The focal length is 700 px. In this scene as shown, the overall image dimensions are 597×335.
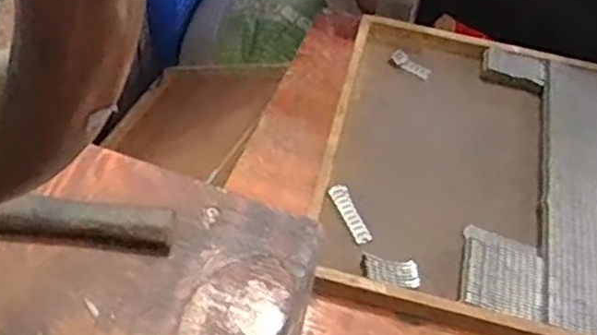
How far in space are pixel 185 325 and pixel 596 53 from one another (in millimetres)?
864

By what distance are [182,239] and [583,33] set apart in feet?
2.637

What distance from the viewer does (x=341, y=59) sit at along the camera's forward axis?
88.9 centimetres

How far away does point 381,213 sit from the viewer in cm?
74.7

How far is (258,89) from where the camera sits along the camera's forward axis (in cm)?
102.9

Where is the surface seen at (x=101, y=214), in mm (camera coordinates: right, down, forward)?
(-121, 29, 425)

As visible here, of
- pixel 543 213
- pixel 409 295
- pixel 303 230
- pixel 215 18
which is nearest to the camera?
pixel 303 230

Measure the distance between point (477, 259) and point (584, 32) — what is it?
0.498 m

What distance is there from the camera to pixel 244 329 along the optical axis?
404mm

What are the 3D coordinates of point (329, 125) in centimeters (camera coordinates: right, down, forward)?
(3.7, -4.9, 82.0)

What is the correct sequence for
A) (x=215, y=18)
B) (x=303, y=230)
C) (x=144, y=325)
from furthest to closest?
(x=215, y=18)
(x=303, y=230)
(x=144, y=325)

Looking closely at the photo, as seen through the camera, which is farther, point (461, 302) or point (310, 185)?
point (310, 185)

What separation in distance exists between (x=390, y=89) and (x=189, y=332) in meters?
0.534

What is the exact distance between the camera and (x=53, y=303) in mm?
404

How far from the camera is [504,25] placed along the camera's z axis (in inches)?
42.16

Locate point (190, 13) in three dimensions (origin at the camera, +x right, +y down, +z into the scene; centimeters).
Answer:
(-20.2, -28.8, 130.4)

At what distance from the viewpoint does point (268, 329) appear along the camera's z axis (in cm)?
40.5

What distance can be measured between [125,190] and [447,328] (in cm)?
35.4

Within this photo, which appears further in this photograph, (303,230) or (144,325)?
(303,230)

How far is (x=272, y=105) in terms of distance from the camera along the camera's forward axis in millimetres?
843

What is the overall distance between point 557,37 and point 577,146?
313 mm

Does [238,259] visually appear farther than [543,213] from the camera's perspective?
No

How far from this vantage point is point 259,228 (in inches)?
17.73
